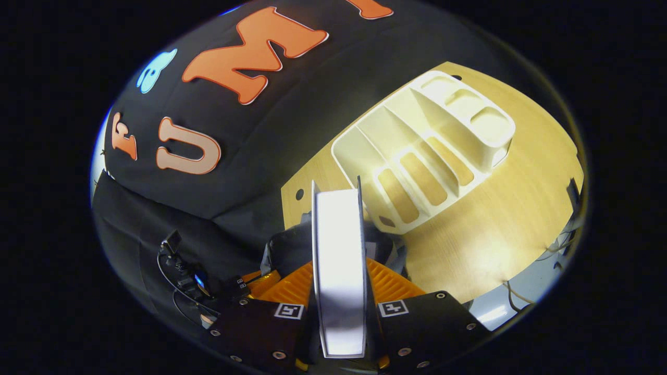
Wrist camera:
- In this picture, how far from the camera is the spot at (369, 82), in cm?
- It's about 46.2 centimetres away.
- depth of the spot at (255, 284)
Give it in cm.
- It's roughly 21.2 centimetres from the lens.
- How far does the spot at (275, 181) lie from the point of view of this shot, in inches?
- I'd say 31.6 inches.
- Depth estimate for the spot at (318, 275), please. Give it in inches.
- 4.3 inches or so.
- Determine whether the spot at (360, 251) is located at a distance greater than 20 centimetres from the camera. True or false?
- false
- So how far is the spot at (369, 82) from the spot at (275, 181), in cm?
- It's about 65.7 centimetres.
